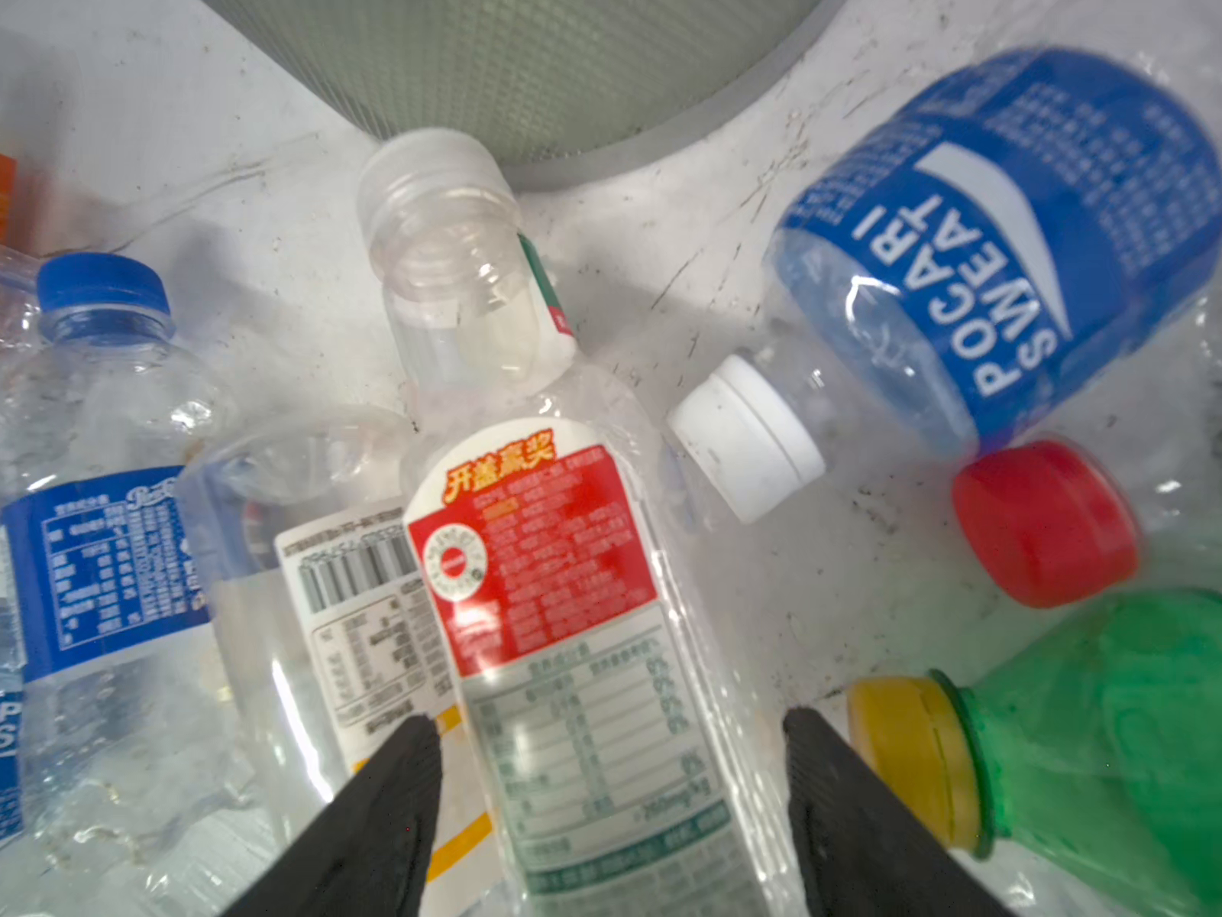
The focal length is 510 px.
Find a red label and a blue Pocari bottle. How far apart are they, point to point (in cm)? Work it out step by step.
Red label: at (530, 549), depth ≈ 9.2 cm
Blue Pocari bottle: at (993, 250), depth ≈ 8.2 cm
Offset across the image ≈ 8.8 cm
Depth offset = 9.2 − 8.2 = 1.0 cm
Distance = √(offset across the image² + depth offset²) = √(8.8² + 1.0²) = 8.9 cm
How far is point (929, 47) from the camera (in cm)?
14.2
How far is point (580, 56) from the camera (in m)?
0.121
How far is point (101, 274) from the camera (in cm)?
15.2
